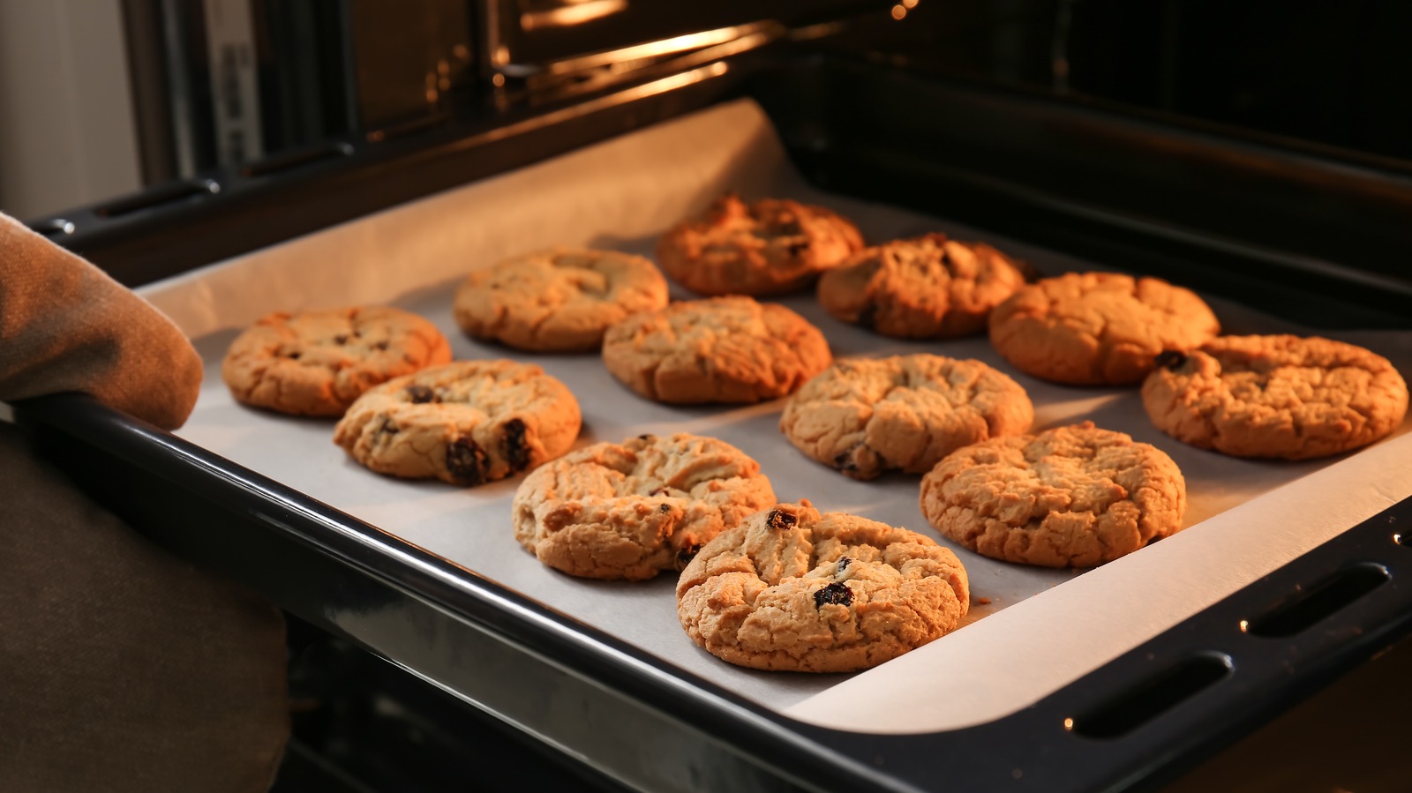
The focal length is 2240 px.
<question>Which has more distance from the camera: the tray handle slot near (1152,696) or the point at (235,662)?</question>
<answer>The point at (235,662)</answer>
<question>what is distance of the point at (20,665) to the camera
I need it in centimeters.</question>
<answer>75.8 cm</answer>
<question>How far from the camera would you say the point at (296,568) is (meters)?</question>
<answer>0.723 m</answer>
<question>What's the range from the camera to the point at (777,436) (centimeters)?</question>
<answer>93.1 cm</answer>
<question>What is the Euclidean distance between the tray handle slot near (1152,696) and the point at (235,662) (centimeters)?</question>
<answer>33.8 cm</answer>
